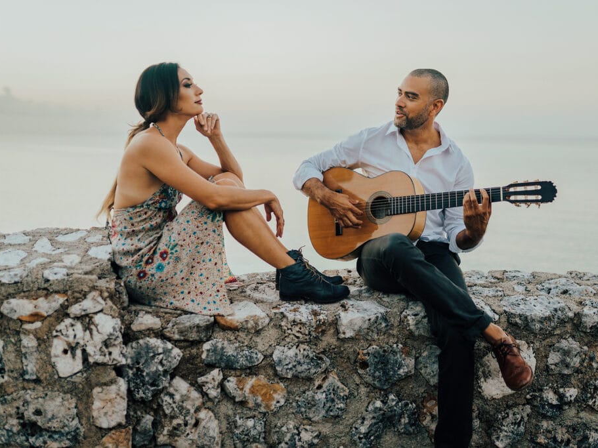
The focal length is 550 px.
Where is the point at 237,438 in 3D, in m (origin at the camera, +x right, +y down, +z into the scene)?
(-0.29, 1.01, 2.58)

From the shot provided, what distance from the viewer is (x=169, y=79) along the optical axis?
265 cm

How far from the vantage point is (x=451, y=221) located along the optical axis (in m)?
3.19

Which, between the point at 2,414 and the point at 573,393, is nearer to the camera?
the point at 2,414

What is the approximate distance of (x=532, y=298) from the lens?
9.63 feet

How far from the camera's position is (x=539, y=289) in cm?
323

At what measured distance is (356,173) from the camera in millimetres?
3327

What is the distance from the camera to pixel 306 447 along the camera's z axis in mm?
2643

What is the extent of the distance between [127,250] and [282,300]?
31.7 inches

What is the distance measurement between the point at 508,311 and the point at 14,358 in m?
2.30

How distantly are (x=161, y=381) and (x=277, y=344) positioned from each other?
1.80 ft

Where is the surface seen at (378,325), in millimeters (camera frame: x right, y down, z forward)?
(389, 498, 2684)

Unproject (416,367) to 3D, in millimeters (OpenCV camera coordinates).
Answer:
(585, 716, 2731)

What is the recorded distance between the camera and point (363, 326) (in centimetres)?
266

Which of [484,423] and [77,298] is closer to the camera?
[77,298]

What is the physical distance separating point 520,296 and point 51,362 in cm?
235

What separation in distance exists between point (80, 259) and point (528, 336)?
2222 mm

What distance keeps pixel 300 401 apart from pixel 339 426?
0.78 feet

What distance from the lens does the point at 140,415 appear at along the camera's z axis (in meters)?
2.48

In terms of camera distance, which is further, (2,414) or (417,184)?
(417,184)

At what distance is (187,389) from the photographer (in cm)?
251
